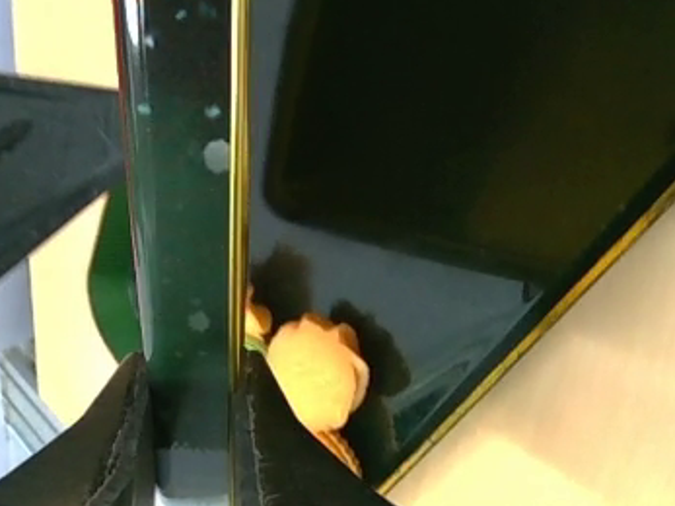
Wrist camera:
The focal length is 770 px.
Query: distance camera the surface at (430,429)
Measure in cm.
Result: Around 25.1 cm.
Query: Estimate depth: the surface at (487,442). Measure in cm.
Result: Somewhere near 25.2 cm.
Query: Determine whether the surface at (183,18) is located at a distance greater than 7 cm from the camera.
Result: Yes.
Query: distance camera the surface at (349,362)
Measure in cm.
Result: I'd say 26.4 cm.
